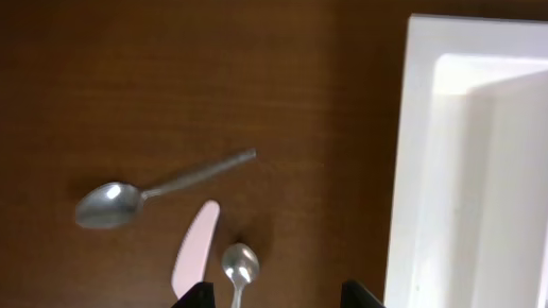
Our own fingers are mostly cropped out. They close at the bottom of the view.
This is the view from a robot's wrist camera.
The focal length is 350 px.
Q1. Distance from the jaw tips to the metal spoon at pixel (110, 206) along the approach axis in cm?
A1. About 14.7 centimetres

Q2. how far the pink knife at pixel (192, 254) from gripper fingers
[cm]
A2. About 17.7 centimetres

Q3. Relative to the gripper, how far over to the left or right is the metal spoon at pixel (110, 206) in cm?
A3. Left 12.5 centimetres

